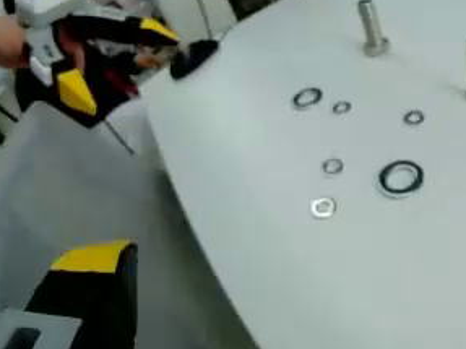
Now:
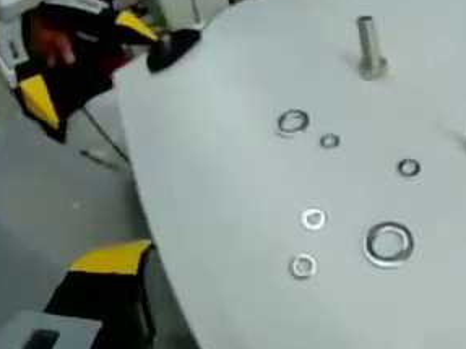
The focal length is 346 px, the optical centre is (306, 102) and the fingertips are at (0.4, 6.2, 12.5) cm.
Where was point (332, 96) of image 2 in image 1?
[341, 74]
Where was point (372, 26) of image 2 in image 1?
[372, 8]
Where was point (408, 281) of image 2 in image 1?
[420, 212]
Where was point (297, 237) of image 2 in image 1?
[317, 184]
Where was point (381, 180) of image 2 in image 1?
[390, 129]
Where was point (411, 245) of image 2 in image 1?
[421, 178]
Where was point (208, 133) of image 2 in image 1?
[231, 117]
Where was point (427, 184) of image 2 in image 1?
[432, 129]
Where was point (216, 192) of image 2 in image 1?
[241, 161]
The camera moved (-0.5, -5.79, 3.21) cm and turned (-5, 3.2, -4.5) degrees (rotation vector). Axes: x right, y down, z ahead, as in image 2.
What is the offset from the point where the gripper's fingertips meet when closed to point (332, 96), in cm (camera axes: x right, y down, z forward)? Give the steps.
In image 1: (341, 74)
Lens distortion: small
Without the rotation = (341, 74) rotated by (5, -3.2, 4.5) degrees = (325, 46)
Parallax in y = 46 - 96 = -50 px
Pixels from centre = 46 - 102 = -56 px
Depth = (focal length × move down - pixels from centre × move ahead) / parallax = (346 × (-5.79) - (-56) × 3.21) / (-50) = (-2003.34 - (-179.76)) / (-50) = -1823.58 / (-50) = 36.5 cm
Right of the camera = (x - centre x) × depth / focal length = (332 - 306) × 36.5 / 346 = 2.7 cm
Down from the camera = (y - centre y) × depth / focal length = (96 - 102) × 36.5 / 346 = -0.6 cm
From the fingertips = (right, down, depth) - fingertips = (2.7, -0.6, 36.5) - (0.4, 6.2, 12.5) = (2.3, -6.8, 24.0) cm
Between the fingers? no
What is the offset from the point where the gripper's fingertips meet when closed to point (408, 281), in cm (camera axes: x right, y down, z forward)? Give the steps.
In image 1: (420, 212)
Lens distortion: too large to triangulate
Estimated depth ≈ 19.5 cm
Right of the camera ≈ 6.6 cm
Down from the camera ≈ 11.6 cm
From the fingertips = (right, down, depth) - fingertips = (6.6, 11.6, 19.5) - (0.4, 6.2, 12.5) = (6.2, 5.4, 7.0) cm
Between the fingers? no
